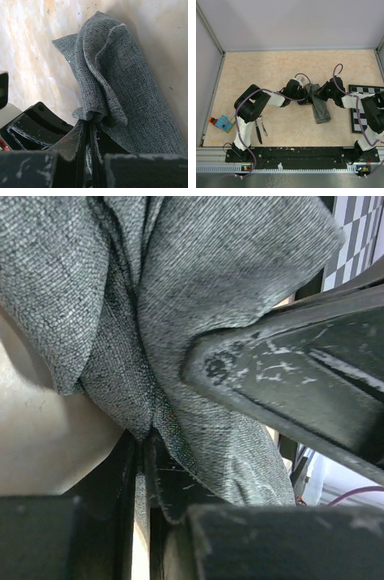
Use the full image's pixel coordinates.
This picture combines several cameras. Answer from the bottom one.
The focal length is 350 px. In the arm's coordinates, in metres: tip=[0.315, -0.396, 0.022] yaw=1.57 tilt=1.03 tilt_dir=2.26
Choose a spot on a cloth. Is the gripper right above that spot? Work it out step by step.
Cloth: at (59, 286)
Where the gripper would land: (140, 436)
Error right in the image ≈ -0.055 m
Error up in the image ≈ 0.061 m
Image right, in the arm's axes = (cos(yaw), sin(yaw)) = (cos(1.57), sin(1.57)) = (0.001, 1.000)
Image up, in the arm's axes = (-sin(yaw), cos(yaw)) = (-1.000, 0.001)
Move = error right · image right + error up · image up = -0.055 · (0.001, 1.000) + 0.061 · (-1.000, 0.001) = (-0.061, -0.055) m
New position = tip + move = (0.315, -0.396) + (-0.061, -0.055) = (0.254, -0.451) m
Distance to move = √((-0.061)² + (-0.055)²) = 0.082 m
Lined up (within 0.02 m)? 0.082 ≥ 0.02, so no
